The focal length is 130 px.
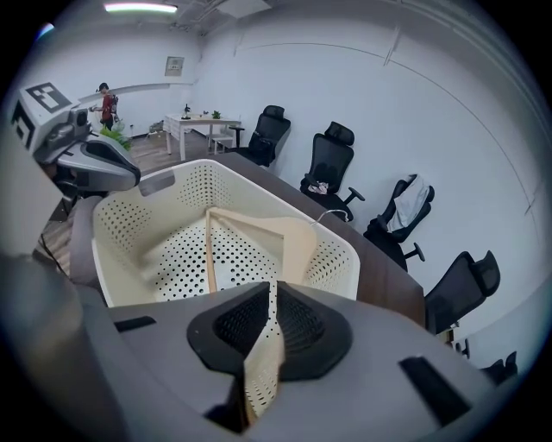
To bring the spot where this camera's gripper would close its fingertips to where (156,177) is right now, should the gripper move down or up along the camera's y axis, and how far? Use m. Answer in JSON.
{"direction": "up", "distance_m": 0.128}

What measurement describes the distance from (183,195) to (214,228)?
0.346 feet

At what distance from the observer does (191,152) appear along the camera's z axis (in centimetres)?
224.6

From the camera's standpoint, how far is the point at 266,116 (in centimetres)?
156.6

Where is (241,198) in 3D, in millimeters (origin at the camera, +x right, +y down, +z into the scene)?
(-69, -42, 264)

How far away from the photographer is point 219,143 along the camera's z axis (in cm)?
257.8

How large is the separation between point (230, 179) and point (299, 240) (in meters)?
0.186

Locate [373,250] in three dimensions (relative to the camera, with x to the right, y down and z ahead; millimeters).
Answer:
(374, 121, 426)

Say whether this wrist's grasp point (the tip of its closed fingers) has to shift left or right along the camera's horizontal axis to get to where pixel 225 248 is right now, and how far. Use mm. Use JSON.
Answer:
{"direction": "left", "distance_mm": 104}

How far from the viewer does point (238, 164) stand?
618 millimetres

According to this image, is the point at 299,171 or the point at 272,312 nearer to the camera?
the point at 272,312

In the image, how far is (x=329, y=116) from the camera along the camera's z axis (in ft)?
4.044

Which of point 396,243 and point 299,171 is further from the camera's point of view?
point 299,171

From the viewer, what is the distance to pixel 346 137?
45.14 inches

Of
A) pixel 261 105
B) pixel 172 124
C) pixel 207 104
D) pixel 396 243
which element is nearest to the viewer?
pixel 396 243

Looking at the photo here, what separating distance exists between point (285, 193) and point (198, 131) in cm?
410.6

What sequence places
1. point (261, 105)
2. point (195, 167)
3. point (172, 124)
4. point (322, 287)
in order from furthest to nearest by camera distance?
1. point (261, 105)
2. point (172, 124)
3. point (195, 167)
4. point (322, 287)

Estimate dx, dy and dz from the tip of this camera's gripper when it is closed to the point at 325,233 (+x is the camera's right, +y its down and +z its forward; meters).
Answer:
(0.088, -0.030, 0.095)

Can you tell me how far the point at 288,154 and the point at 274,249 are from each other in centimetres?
182.7

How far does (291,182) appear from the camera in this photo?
195.7 cm

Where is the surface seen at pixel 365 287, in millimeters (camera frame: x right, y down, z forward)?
(258, 195, 307)

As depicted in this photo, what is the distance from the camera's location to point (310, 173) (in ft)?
4.300

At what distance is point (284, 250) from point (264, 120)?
2.042m

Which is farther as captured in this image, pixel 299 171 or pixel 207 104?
pixel 207 104

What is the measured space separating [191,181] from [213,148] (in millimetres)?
2936

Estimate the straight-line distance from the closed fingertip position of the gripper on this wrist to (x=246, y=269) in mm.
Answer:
169

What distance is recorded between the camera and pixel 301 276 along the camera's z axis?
5.10 inches
